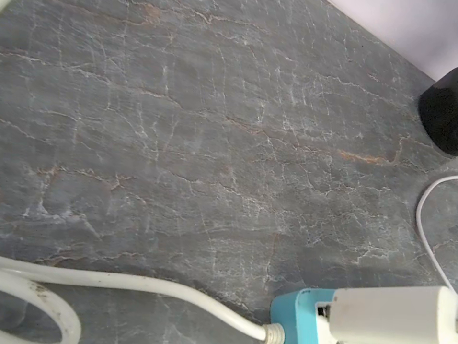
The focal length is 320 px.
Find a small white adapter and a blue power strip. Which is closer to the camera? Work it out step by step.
Small white adapter: at (402, 321), depth ≈ 16.0 cm
Blue power strip: at (293, 311), depth ≈ 19.5 cm
Depths: 16.0 < 19.5
Closer: small white adapter
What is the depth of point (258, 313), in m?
0.212
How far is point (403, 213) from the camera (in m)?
0.323
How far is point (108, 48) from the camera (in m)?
0.219
